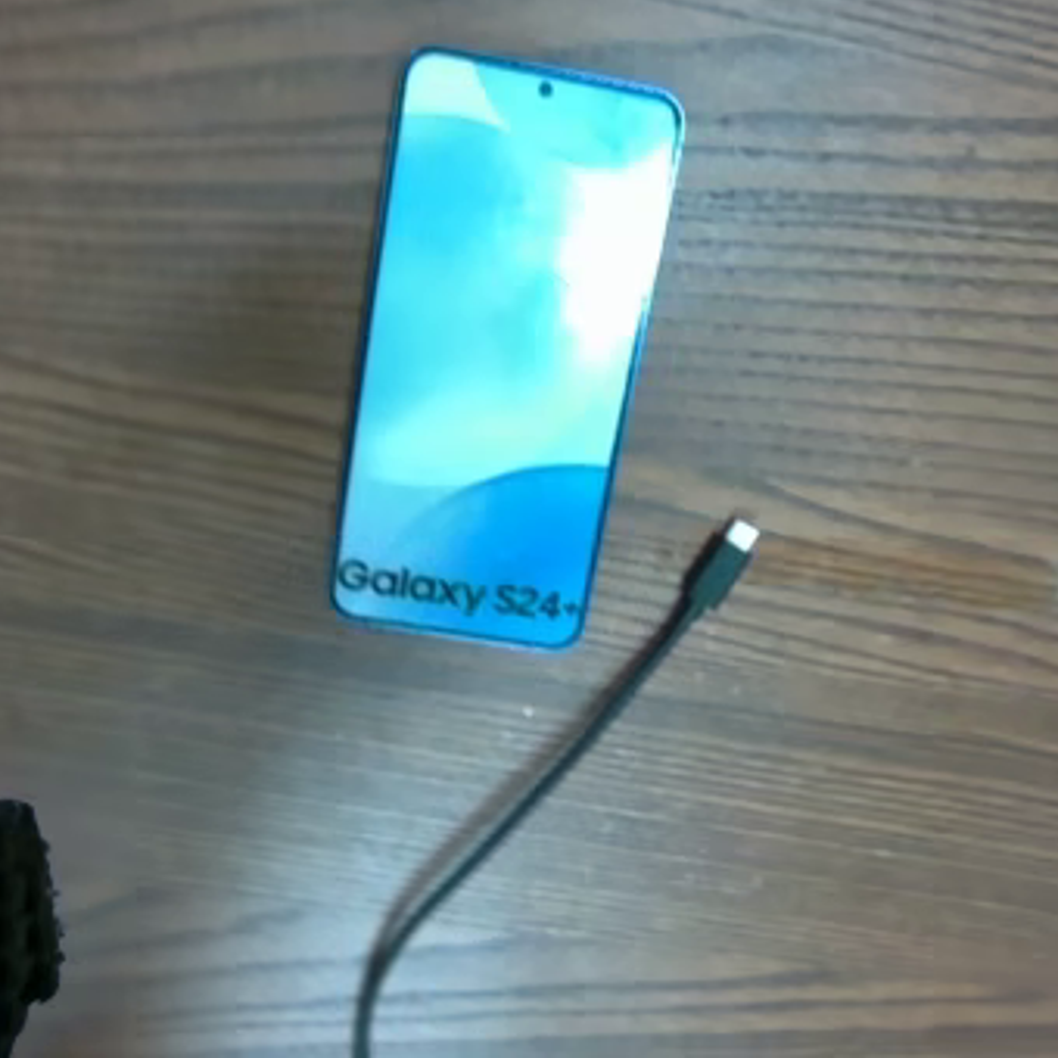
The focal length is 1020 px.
gripper aperture needed for the phone at (530, 144)? around 2.9 inches
What's the physical length of the phone at (530, 144)? around 6.2 inches
the depth at the phone at (530, 144)? around 10.4 inches
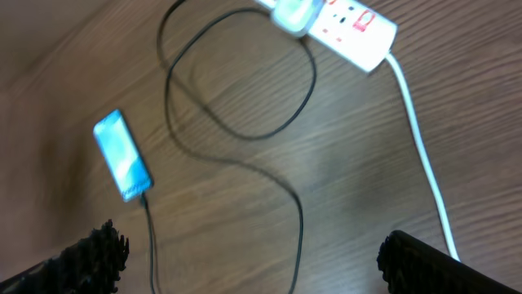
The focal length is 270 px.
the depth at the phone at (126, 163)? around 19.3 inches
